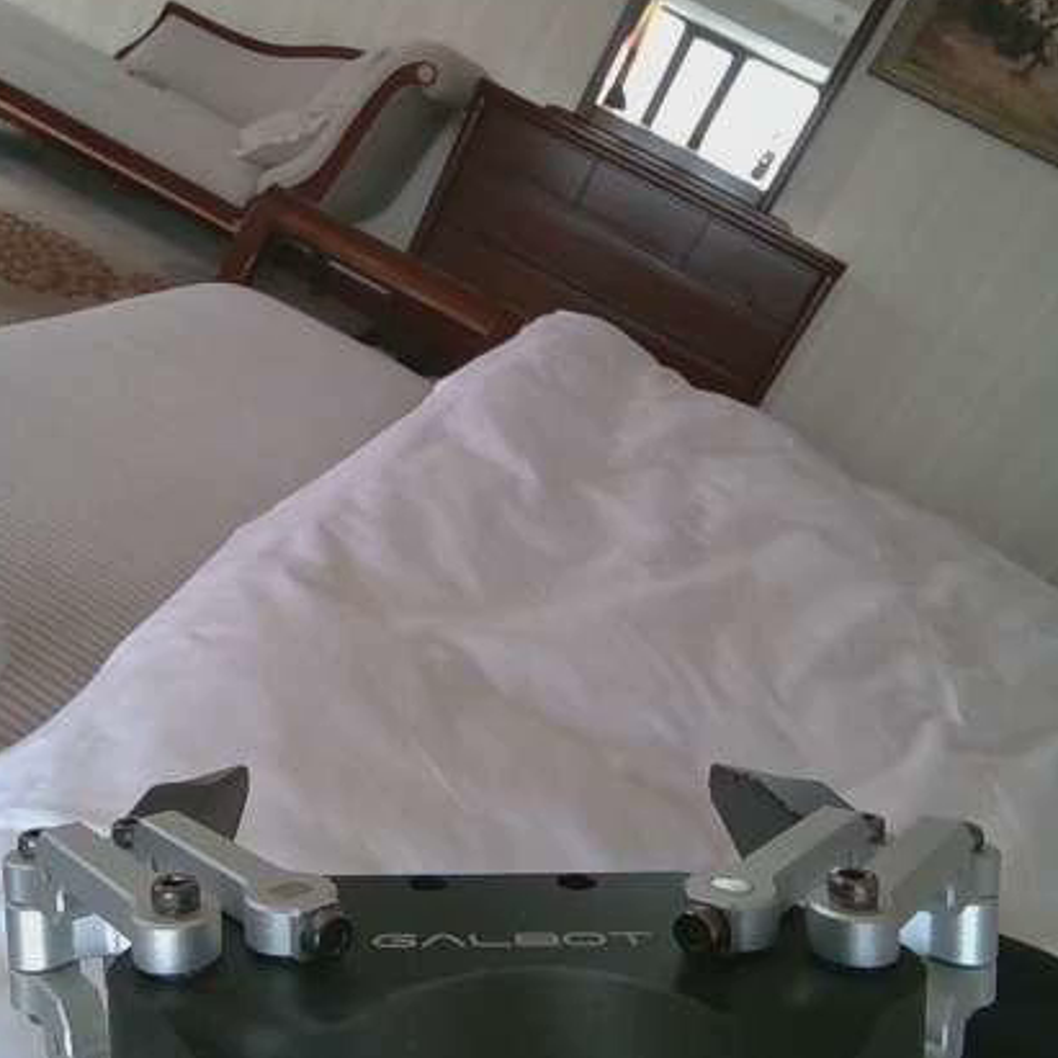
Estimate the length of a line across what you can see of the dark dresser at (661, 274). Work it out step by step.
Real size ≈ 111.6 cm
Edge pixels: (449, 162), (795, 345)
Size in pixels = √((795 − 449)² + (345 − 162)²) = 391 px
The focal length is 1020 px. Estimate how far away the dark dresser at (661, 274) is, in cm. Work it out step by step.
Depth = focal length × real size / size in pixels = 1020 × 111.6 / 391 = 291.1 cm
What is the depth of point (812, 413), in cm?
333.7
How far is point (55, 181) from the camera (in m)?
3.180
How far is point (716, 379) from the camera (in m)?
2.952
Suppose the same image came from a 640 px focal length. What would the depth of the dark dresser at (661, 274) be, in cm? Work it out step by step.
Depth = focal length × real size / size in pixels = 640 × 111.6 / 391 = 182.7 cm
